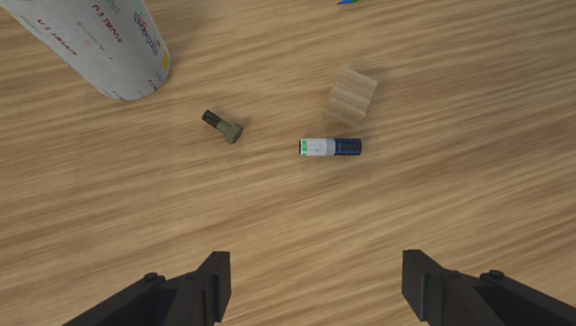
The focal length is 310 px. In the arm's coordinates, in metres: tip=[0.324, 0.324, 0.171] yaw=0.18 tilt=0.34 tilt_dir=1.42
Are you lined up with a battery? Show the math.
Battery: at (329, 147)
Where the gripper would land: (290, 253)
Error right in the picture ~ 0.030 m
Error up in the picture ~ 0.083 m
Picture right, in the arm's axes = (cos(yaw), sin(yaw)) = (cos(0.18), sin(0.18)) = (0.984, 0.179)
Picture up, in the arm's axes = (-sin(yaw), cos(yaw)) = (-0.179, 0.984)
Move = error right * picture right + error up * picture up = 0.030 * (0.984, 0.179) + 0.083 * (-0.179, 0.984) = (0.015, 0.087) m
Target = tip + move = (0.324, 0.324) + (0.015, 0.087) = (0.339, 0.411) m
Length of the move = sqrt(0.015**2 + 0.087**2) = 0.088 m
Lined up (within 0.02 m)? 0.088 >= 0.02, so no
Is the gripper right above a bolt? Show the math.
Bolt: at (223, 127)
Where the gripper would land: (290, 253)
Error right in the picture ~ -0.053 m
Error up in the picture ~ 0.098 m
Picture right, in the arm's axes = (cos(yaw), sin(yaw)) = (cos(0.18), sin(0.18)) = (0.984, 0.179)
Picture up, in the arm's axes = (-sin(yaw), cos(yaw)) = (-0.179, 0.984)
Move = error right * picture right + error up * picture up = -0.053 * (0.984, 0.179) + 0.098 * (-0.179, 0.984) = (-0.070, 0.087) m
Target = tip + move = (0.324, 0.324) + (-0.070, 0.087) = (0.254, 0.411) m
Length of the move = sqrt((-0.070)**2 + 0.087**2) = 0.112 m
Lined up (within 0.02 m)? 0.112 >= 0.02, so no
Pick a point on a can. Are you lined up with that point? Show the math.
Can: at (100, 41)
Where the gripper would land: (290, 253)
Error right in the picture ~ -0.118 m
Error up in the picture ~ 0.125 m
Picture right, in the arm's axes = (cos(yaw), sin(yaw)) = (cos(0.18), sin(0.18)) = (0.984, 0.179)
Picture up, in the arm's axes = (-sin(yaw), cos(yaw)) = (-0.179, 0.984)
Move = error right * picture right + error up * picture up = -0.118 * (0.984, 0.179) + 0.125 * (-0.179, 0.984) = (-0.138, 0.102) m
Target = tip + move = (0.324, 0.324) + (-0.138, 0.102) = (0.186, 0.426) m
Length of the move = sqrt((-0.138)**2 + 0.102**2) = 0.172 m
Lined up (within 0.02 m)? 0.172 >= 0.02, so no
